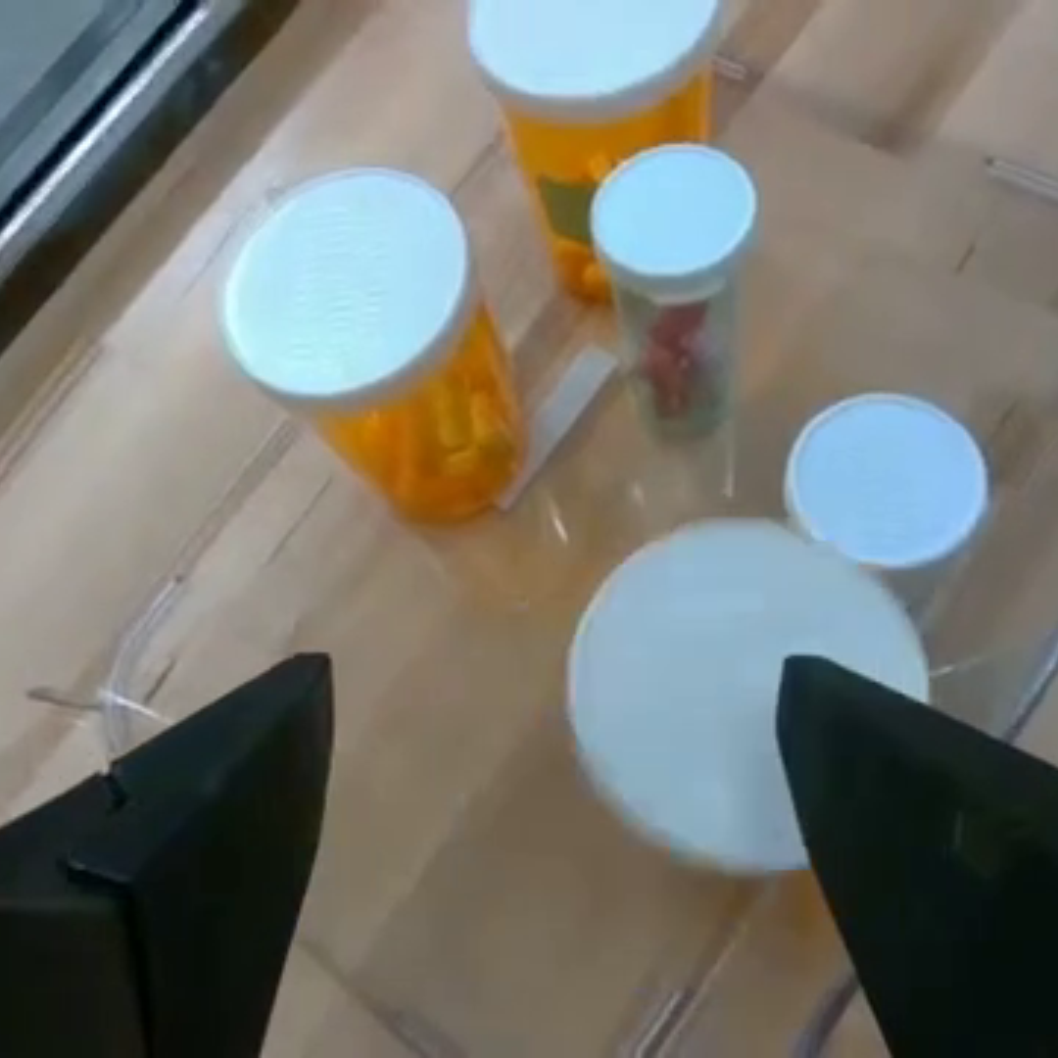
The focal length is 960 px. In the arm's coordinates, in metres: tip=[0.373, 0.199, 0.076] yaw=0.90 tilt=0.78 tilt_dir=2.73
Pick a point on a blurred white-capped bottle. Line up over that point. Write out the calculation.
Blurred white-capped bottle: at (745, 692)
Going straight down, the gripper lands at: (607, 745)
Error right in the image ≈ 0.019 m
Error up in the image ≈ 0.006 m
Image right, in the arm's axes = (cos(yaw), sin(yaw)) = (cos(0.90), sin(0.90)) = (0.622, 0.783)
Image up, in the arm's axes = (-sin(yaw), cos(yaw)) = (-0.783, 0.622)
Move = error right · image right + error up · image up = 0.019 · (0.622, 0.783) + 0.006 · (-0.783, 0.622) = (0.007, 0.019) m
Goal = tip + move = (0.373, 0.199) + (0.007, 0.019) = (0.380, 0.218) m
Distance to move = √(0.007² + 0.019²) = 0.02025 m
Already lined up (within 0.02 m)? 0.02025 ≥ 0.02, so no
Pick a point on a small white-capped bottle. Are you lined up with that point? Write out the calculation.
Small white-capped bottle: at (891, 477)
Going straight down, the gripper lands at: (607, 745)
Error right in the image ≈ 0.043 m
Error up in the image ≈ 0.036 m
Image right, in the arm's axes = (cos(yaw), sin(yaw)) = (cos(0.90), sin(0.90)) = (0.622, 0.783)
Image up, in the arm's axes = (-sin(yaw), cos(yaw)) = (-0.783, 0.622)
Move = error right · image right + error up · image up = 0.043 · (0.622, 0.783) + 0.036 · (-0.783, 0.622) = (-0.001, 0.056) m
Goal = tip + move = (0.373, 0.199) + (-0.001, 0.056) = (0.372, 0.255) m
Distance to move = √((-0.001)² + 0.056²) = 0.056 m
Lined up (within 0.02 m)? 0.056 ≥ 0.02, so no
